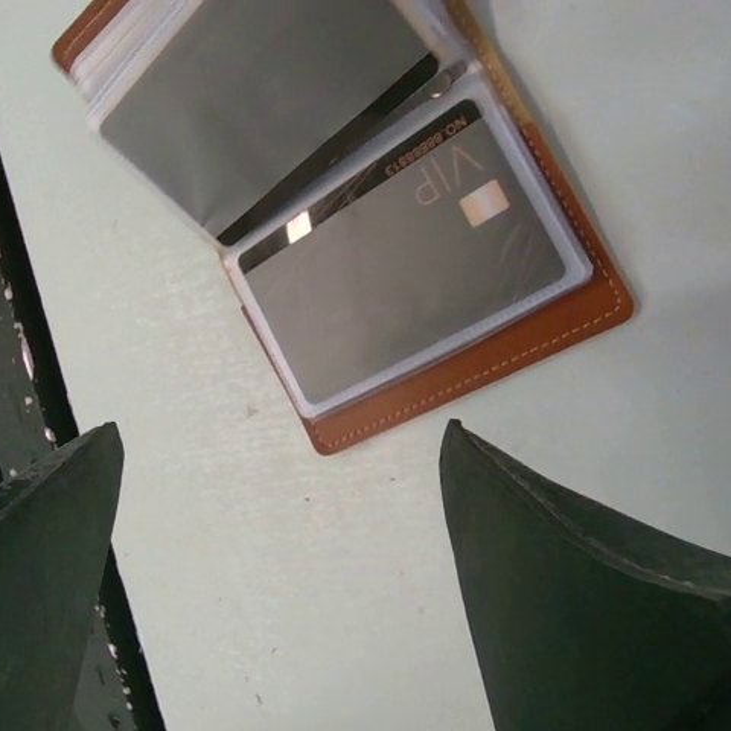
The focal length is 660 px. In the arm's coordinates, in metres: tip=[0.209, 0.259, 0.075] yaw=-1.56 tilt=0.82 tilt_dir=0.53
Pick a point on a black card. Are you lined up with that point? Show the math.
Black card: at (411, 259)
Going straight down, the gripper lands at: (378, 382)
Gap right in the image ≈ 0.009 m
Gap up in the image ≈ 0.038 m
Image right, in the arm's axes = (cos(yaw), sin(yaw)) = (cos(-1.56), sin(-1.56)) = (0.011, -1.000)
Image up, in the arm's axes = (-sin(yaw), cos(yaw)) = (1.000, 0.011)
Move = gap right * image right + gap up * image up = 0.009 * (0.011, -1.000) + 0.038 * (1.000, 0.011) = (0.038, -0.009) m
Target = tip + move = (0.209, 0.259) + (0.038, -0.009) = (0.247, 0.250) m
Length of the move = sqrt(0.038^2 + (-0.009)^2) = 0.039 m
Lined up (within 0.02 m)? 0.039 >= 0.02, so no
